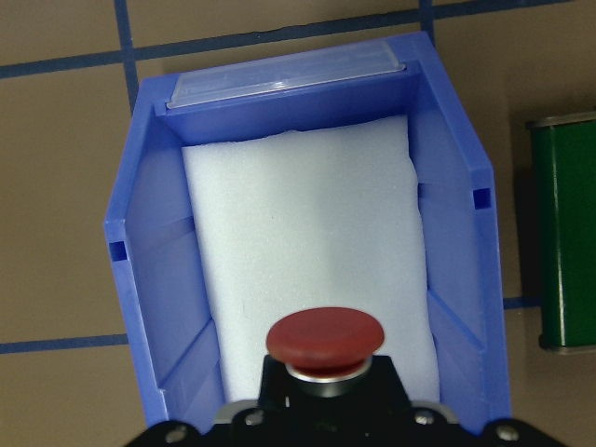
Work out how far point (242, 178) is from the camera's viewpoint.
32.8 centimetres

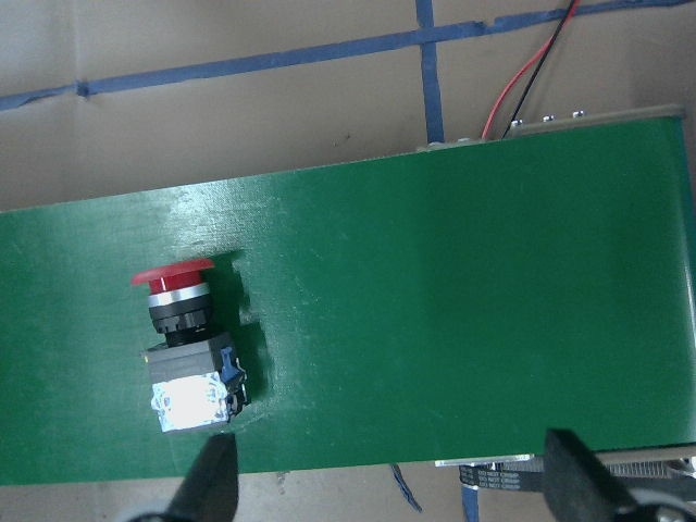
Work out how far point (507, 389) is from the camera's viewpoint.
24.3 centimetres

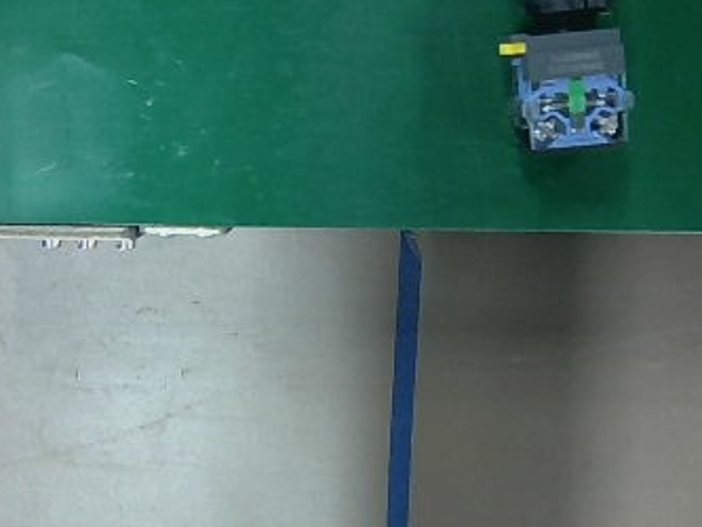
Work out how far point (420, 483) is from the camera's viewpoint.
45.8 centimetres

